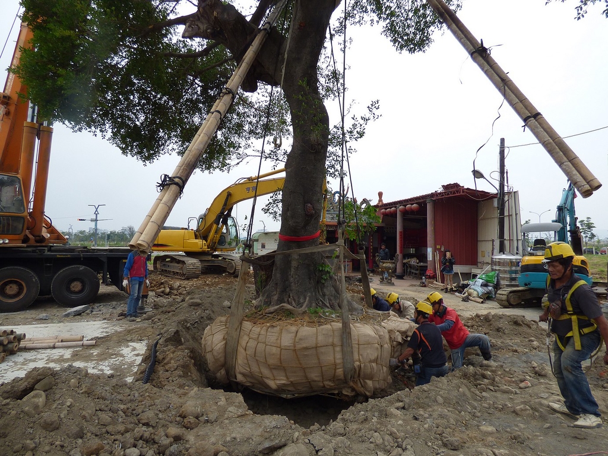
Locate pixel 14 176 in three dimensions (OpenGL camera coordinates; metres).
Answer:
(-6.03, 1.08, -7.36)

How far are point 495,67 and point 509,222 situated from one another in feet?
36.8

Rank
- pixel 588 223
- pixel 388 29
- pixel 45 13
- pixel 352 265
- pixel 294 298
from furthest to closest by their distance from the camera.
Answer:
1. pixel 588 223
2. pixel 352 265
3. pixel 388 29
4. pixel 45 13
5. pixel 294 298

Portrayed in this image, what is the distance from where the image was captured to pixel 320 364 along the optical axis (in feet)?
11.2

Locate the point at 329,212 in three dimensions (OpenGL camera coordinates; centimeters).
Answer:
(104, 65, -1455)

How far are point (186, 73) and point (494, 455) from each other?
7.30m

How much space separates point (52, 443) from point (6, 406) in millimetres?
522

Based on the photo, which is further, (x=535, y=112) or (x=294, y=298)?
(x=294, y=298)

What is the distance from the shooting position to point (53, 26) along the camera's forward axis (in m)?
5.04

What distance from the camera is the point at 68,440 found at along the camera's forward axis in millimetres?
2350

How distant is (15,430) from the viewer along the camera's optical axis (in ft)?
7.63

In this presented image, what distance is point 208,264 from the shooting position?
1245cm

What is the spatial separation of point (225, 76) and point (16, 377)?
19.8 feet

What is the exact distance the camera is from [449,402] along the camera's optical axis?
3.24 metres

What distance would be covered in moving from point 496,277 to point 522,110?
902 cm

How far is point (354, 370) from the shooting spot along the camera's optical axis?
343 cm

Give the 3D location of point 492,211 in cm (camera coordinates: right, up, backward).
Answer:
(746, 67, -1399)

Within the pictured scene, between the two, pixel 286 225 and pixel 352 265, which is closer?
pixel 286 225

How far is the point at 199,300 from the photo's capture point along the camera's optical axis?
6.71m

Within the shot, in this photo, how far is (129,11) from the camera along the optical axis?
5.54 metres

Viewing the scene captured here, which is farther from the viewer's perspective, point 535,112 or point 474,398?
point 474,398

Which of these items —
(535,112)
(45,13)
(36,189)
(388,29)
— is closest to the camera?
(535,112)

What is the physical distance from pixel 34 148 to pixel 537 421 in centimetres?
986
